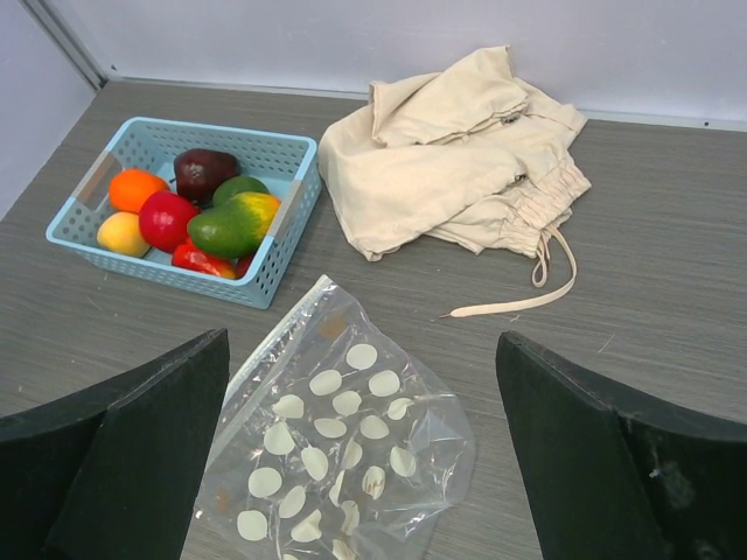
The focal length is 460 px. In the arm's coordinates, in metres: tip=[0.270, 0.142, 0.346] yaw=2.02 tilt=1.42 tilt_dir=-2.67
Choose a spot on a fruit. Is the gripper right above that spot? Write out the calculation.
Fruit: pixel (229, 230)
Going straight down, the gripper lands at: (422, 476)
Gap right in the picture ≈ -0.186 m
Gap up in the picture ≈ 0.242 m
Picture right, in the arm's axes = (cos(yaw), sin(yaw)) = (cos(2.02), sin(2.02)) = (-0.434, 0.901)
Picture up, in the arm's axes = (-sin(yaw), cos(yaw)) = (-0.901, -0.434)
Move = gap right × picture right + gap up × picture up = -0.186 × (-0.434, 0.901) + 0.242 × (-0.901, -0.434) = (-0.137, -0.273) m
New position = tip + move = (0.270, 0.142) + (-0.137, -0.273) = (0.133, -0.131) m
Length of the move = √((-0.137)² + (-0.273)²) = 0.305 m
Lined up (within 0.02 m)? 0.305 ≥ 0.02, so no
